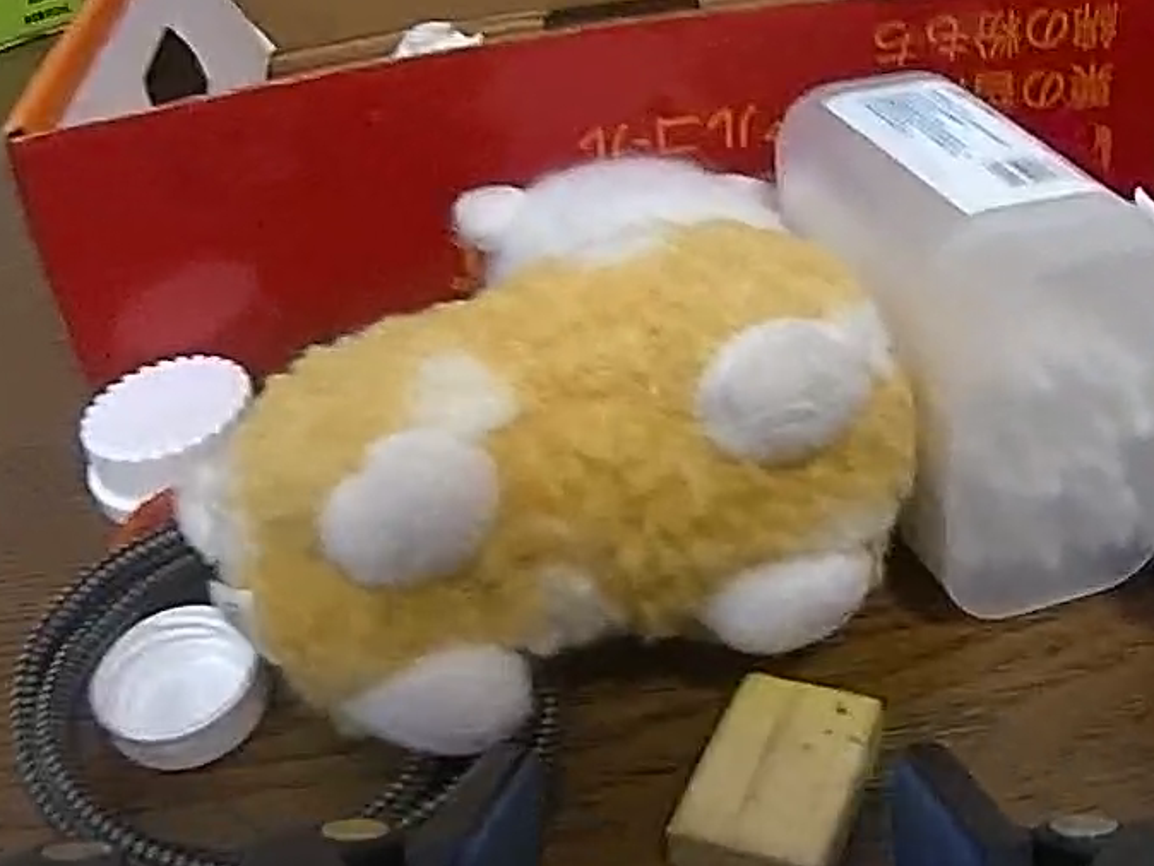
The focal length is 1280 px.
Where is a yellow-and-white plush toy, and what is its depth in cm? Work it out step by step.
Position in the image: (562, 495)
Edges: (200, 558), (892, 339)
Size in pixels = sqrt((892 - 200)**2 + (558 - 339)**2) = 726 px
Physical size ~ 9.8 cm
Depth = focal length * physical size / size in pixels = 1280 * 9.8 / 726 = 17.3 cm
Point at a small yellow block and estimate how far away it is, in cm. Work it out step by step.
Position in the image: (776, 789)
Edges: (699, 758), (856, 817)
Size in pixels = sqrt((856 - 699)**2 + (817 - 758)**2) = 168 px
Physical size ~ 2.3 cm
Depth = focal length * physical size / size in pixels = 1280 * 2.3 / 168 = 17.5 cm
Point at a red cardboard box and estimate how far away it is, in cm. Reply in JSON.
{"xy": [391, 204], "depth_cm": 25.4}
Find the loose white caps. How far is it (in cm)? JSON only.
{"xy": [177, 683], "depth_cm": 19.1}
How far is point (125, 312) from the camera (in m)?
0.253
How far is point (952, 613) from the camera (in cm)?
21.0
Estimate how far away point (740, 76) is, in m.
0.255
